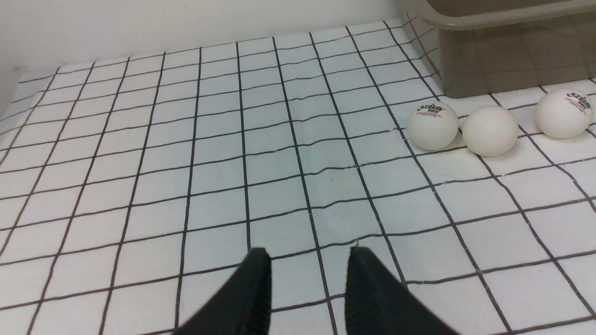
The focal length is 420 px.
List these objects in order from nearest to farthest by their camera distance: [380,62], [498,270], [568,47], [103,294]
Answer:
1. [498,270]
2. [103,294]
3. [568,47]
4. [380,62]

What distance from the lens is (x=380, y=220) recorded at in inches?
11.78

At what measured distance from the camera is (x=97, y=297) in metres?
0.28

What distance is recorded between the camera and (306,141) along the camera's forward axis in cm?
37.9

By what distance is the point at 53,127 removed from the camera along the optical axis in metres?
0.44

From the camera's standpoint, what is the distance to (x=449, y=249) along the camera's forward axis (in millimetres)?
275

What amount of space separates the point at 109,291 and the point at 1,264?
0.10 m

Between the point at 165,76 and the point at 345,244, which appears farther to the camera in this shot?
the point at 165,76

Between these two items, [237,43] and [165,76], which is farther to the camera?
[237,43]

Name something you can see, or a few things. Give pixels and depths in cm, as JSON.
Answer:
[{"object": "box", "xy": [503, 61], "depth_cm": 36.4}]

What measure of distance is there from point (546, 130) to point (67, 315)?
14.66 inches

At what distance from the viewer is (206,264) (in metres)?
0.29

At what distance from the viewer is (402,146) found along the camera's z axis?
35.7cm

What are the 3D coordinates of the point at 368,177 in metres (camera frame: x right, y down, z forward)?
(0.054, 0.004, 0.333)

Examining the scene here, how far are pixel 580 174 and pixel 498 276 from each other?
0.386 ft

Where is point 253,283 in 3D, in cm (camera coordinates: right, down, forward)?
(-1.0, 2.4, 9.3)

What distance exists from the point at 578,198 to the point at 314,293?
0.20 m

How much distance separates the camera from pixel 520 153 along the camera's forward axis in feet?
1.09
